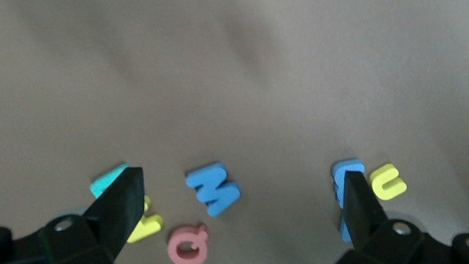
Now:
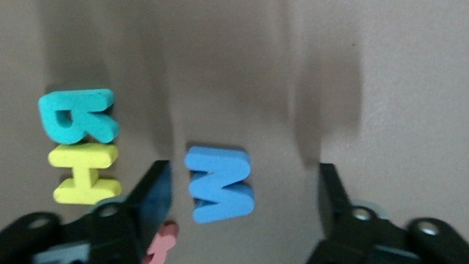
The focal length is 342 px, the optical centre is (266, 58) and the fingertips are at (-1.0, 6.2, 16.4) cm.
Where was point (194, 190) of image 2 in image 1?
[200, 198]
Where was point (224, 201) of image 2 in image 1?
[221, 196]
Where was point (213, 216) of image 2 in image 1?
[220, 208]
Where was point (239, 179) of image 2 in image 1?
[223, 179]
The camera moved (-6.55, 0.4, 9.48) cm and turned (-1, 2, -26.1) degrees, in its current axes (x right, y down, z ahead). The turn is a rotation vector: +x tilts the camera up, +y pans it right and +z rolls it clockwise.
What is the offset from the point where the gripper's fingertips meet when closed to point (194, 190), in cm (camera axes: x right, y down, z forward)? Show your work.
Same point in image 1: (200, 198)
Lens distortion: small
Without the rotation = (200, 198) rotated by (1, -2, 26.1) degrees = (134, 147)
Disparity in x = 134 − 194 = -60 px
Pixels from centre = 134 − 266 = -132 px
Depth = (focal length × move right − pixels from centre × move ahead) ÷ disparity = (342 × (-6.55) − (-132) × 9.48) ÷ (-60) = (-2240.1 − (-1251.36)) ÷ (-60) = -988.74 ÷ (-60) = 16.5 cm
Right of the camera = (x − centre x) × depth ÷ focal length = (194 − 266) × 16.5 ÷ 342 = -3.5 cm
Down from the camera = (y − centre y) × depth ÷ focal length = (190 − 58) × 16.5 ÷ 342 = 6.4 cm
From the fingertips = (right, down, depth) − fingertips = (-3.5, 6.4, 16.5) − (-1.0, 6.2, 16.4) = (-2.5, 0.2, 0.1) cm
Between the fingers? maybe
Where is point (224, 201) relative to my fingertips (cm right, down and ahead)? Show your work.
Same point in image 1: (221, 196)
Lens distortion: small
Without the rotation = (221, 196) rotated by (1, -2, 26.1) degrees = (154, 154)
Disparity in x = 154 − 224 = -70 px
Pixels from centre = 154 − 266 = -112 px
Depth = (focal length × move right − pixels from centre × move ahead) ÷ disparity = (342 × (-6.55) − (-112) × 9.48) ÷ (-70) = (-2240.1 − (-1061.76)) ÷ (-70) = -1178.34 ÷ (-70) = 16.8 cm
Right of the camera = (x − centre x) × depth ÷ focal length = (224 − 266) × 16.8 ÷ 342 = -2.1 cm
Down from the camera = (y − centre y) × depth ÷ focal length = (201 − 58) × 16.8 ÷ 342 = 7.0 cm
From the fingertips = (right, down, depth) − fingertips = (-2.1, 7.0, 16.8) − (-1.0, 6.2, 16.4) = (-1.1, 0.8, 0.4) cm
Between the fingers? yes
